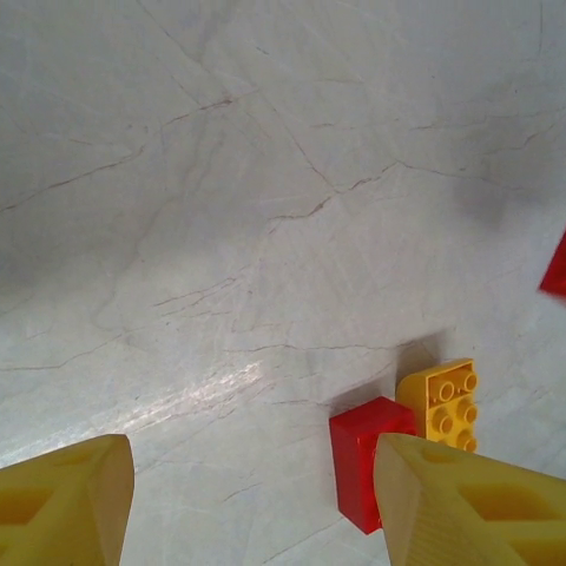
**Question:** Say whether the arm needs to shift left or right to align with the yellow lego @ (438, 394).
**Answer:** Right, that's it.

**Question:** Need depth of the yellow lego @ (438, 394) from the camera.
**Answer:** The yellow lego @ (438, 394) sits about 20.0 cm away.

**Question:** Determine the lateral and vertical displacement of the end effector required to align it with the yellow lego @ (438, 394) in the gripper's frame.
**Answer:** The in-plane displacement from the gripper axis to the yellow lego @ (438, 394) amounts to 8.1 cm right and 5.8 cm down.

